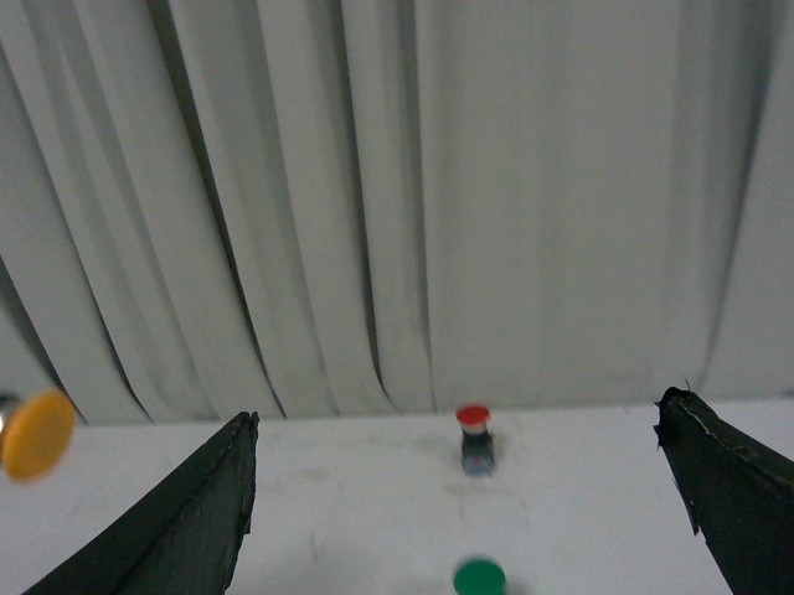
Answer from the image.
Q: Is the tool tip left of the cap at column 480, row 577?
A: Yep.
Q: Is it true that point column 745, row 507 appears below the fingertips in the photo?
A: Yep.
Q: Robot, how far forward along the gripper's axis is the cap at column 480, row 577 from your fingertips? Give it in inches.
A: I'd say 4.9 inches.
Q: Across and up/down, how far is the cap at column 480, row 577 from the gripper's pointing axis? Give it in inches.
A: It's 1.9 inches right and 10.4 inches down in the gripper's frame.
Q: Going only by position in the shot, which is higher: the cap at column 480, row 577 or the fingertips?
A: In the shot, the fingertips appear higher than the cap at column 480, row 577.
